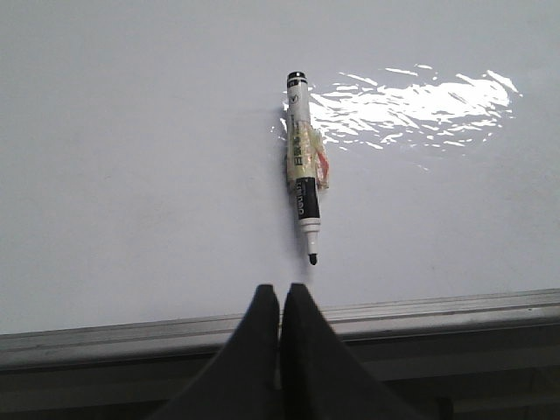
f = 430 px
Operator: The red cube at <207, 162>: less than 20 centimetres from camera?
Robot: This image doesn't seem to have a red cube in it.
Operator: Point to an uncapped marker.
Robot: <304, 166>
Operator: From the camera, how far is the spot at pixel <111, 336>?
Robot: Somewhere near 27.3 centimetres.
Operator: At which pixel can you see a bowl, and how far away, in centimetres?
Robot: I don't see the bowl anywhere in the frame.
Operator: Who's closer to the camera, the spot at pixel <171, 405> or the spot at pixel <213, 225>?
Robot: The spot at pixel <171, 405>, it seems.
Operator: At which pixel can you see a whiteboard, and how far away, in centimetres?
Robot: <132, 175>, 30.8 centimetres
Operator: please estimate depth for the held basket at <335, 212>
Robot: I can't see the held basket here.
